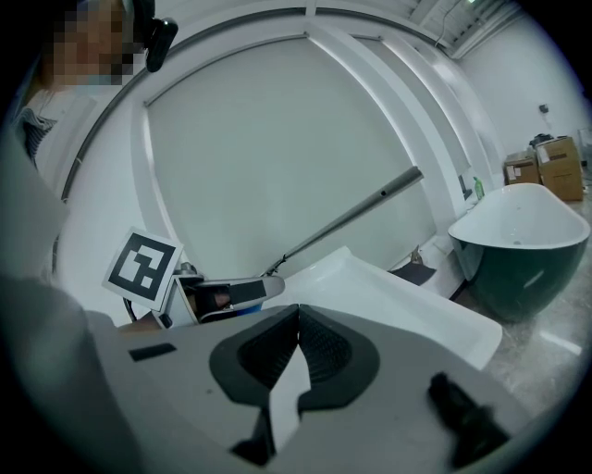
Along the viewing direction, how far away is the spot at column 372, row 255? 77.2 centimeters
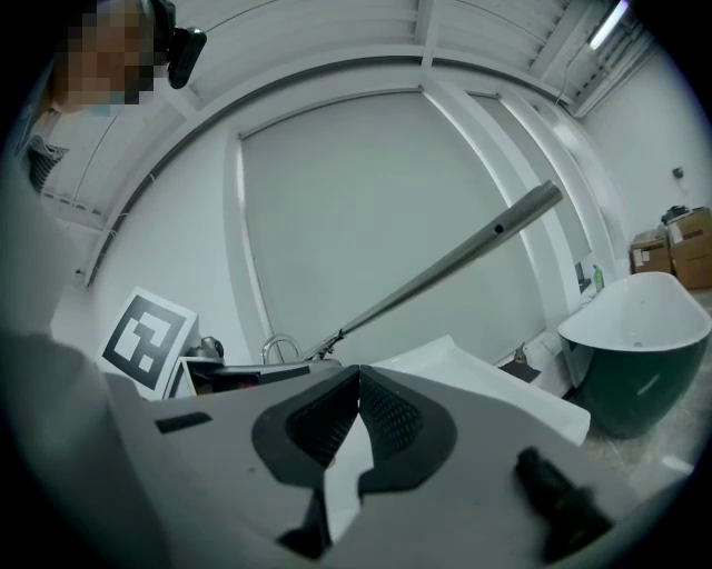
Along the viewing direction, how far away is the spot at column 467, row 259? 6.0 centimeters
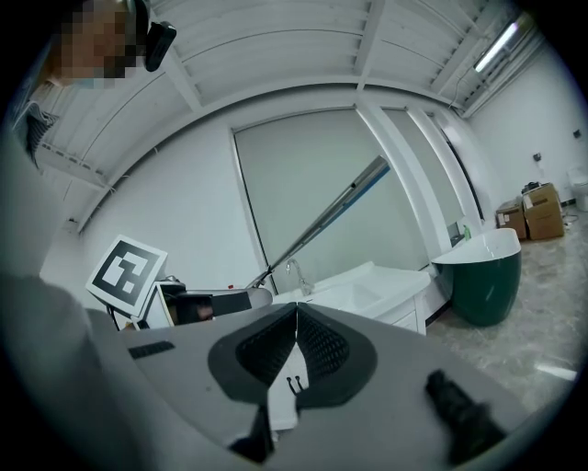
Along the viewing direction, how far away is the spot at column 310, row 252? 114.2 centimeters
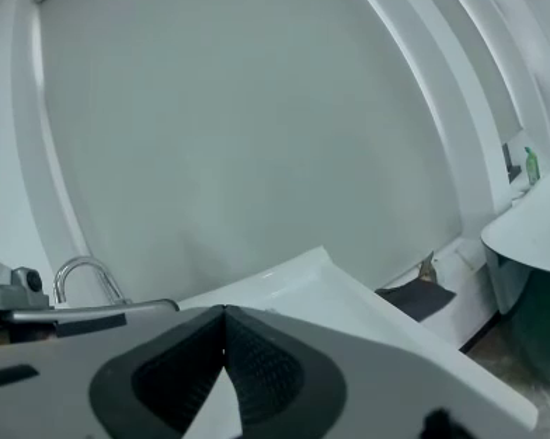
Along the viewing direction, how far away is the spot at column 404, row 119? 81.2 centimeters
